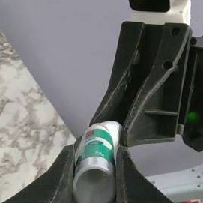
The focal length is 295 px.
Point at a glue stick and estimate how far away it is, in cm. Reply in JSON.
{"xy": [96, 172], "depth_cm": 10.6}
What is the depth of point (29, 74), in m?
0.778
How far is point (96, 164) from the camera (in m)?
0.116
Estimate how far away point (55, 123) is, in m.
0.782
